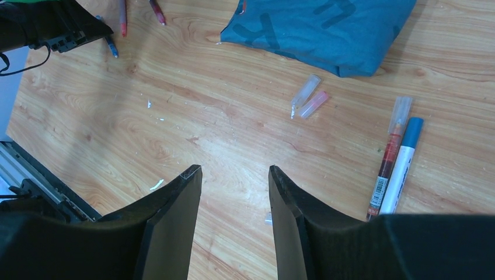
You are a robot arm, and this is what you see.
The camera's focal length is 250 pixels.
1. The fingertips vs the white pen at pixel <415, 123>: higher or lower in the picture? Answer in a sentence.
In the picture, the fingertips appear lower than the white pen at pixel <415, 123>.
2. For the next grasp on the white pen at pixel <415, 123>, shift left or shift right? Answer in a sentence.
Measured against the claw, the white pen at pixel <415, 123> lies right.
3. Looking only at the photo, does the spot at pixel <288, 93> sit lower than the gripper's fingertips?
No.
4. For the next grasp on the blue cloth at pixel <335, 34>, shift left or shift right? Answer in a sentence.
Measured against the claw, the blue cloth at pixel <335, 34> lies right.
